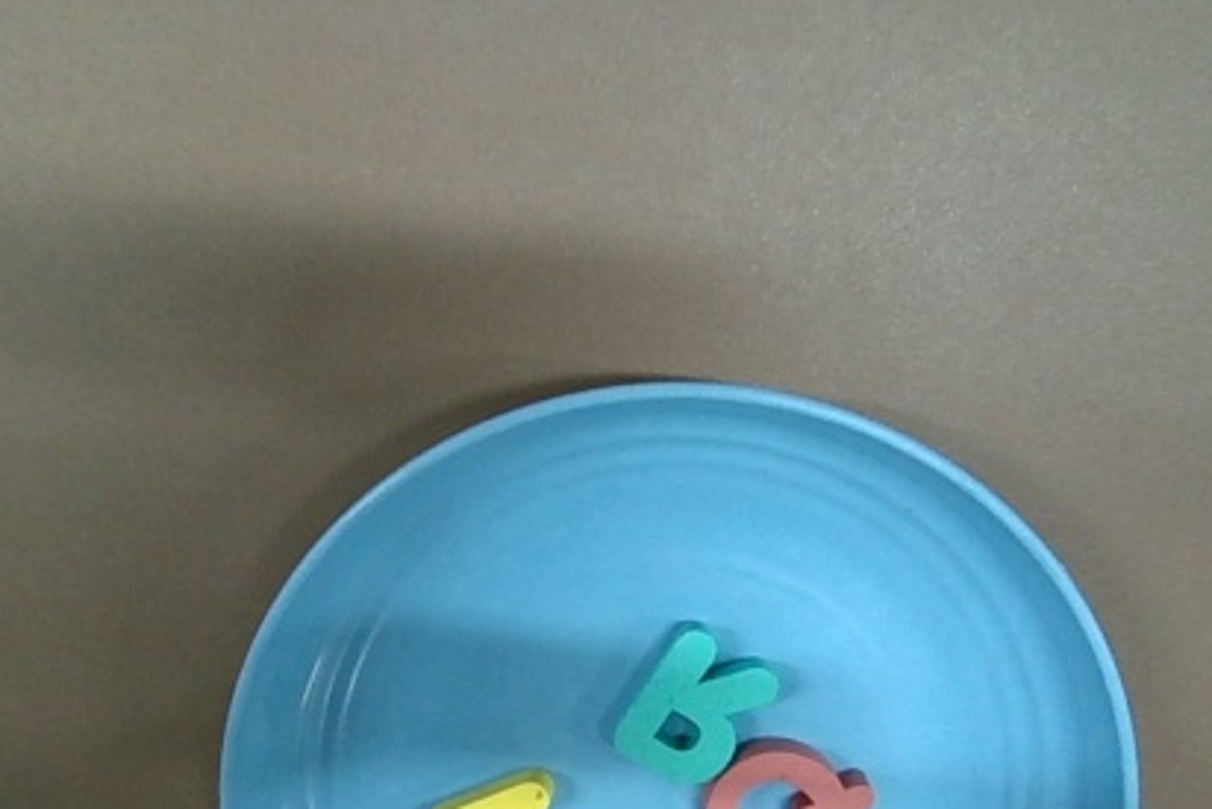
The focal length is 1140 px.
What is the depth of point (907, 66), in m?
0.224
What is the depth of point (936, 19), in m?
0.222
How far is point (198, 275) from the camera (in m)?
0.239
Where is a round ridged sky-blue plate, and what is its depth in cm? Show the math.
Position in the image: (357, 736)
Edge pixels: (222, 795), (1136, 795)
Size in pixels = 1136 - 222 = 914 px
Physical size ≈ 19.4 cm
Distance from the camera = focal length × physical size / size in pixels = 1140 × 19.4 / 914 = 24.2 cm
